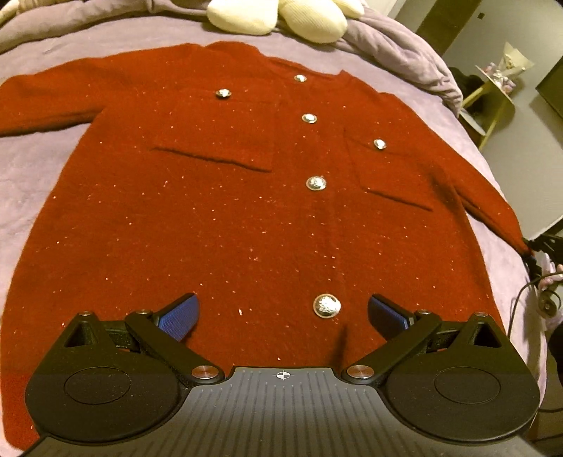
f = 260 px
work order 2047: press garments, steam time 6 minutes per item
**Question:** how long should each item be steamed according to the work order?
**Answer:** 6 minutes

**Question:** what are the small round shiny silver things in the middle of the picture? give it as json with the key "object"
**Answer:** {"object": "buttons"}

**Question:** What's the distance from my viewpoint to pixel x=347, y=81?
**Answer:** 407 mm from the camera.

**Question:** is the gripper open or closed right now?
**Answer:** it's open, with its two fingers wide apart.

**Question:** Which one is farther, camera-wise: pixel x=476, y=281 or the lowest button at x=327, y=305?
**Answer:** Pixel x=476, y=281 is the farther one.

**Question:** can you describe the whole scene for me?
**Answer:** a rust-red garment is spread out flat on a pale lilac bed, with a black two-finger gripper in front of it. some pale yellow rounded things sit at the far edge of the bed, and there's a small side table against a grey wall in the top right.

